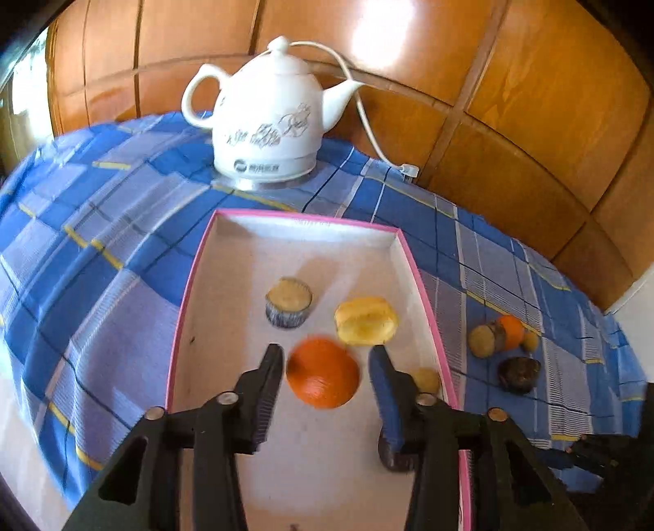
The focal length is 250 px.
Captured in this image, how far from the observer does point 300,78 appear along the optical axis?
217mm

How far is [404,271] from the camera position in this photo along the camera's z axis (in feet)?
0.771

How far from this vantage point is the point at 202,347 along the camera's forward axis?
0.167 meters

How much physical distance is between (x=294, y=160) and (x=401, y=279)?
0.636 feet

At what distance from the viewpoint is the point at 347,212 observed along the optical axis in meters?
0.302

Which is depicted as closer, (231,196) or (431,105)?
(231,196)

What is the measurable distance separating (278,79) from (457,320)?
0.334 meters

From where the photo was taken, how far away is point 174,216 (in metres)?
0.237

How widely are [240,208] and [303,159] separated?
10.4cm

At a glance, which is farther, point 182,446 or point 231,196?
point 231,196

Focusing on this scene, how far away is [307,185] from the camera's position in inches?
12.82

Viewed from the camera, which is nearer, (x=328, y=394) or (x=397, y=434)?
(x=397, y=434)

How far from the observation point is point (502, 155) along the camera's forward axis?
324 mm

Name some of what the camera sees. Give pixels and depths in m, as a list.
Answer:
- blurred orange [323, 374]: 0.111 m
- yellow fruit [366, 321]: 0.186 m
- pink-rimmed tray [409, 263]: 0.228 m

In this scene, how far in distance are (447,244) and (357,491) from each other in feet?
1.039

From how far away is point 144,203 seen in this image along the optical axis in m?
0.238

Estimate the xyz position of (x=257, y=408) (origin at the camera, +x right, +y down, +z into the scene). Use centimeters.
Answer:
(-2.2, 4.0, 7.2)

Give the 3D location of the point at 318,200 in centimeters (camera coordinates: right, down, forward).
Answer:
(-0.9, -10.7, 30.7)
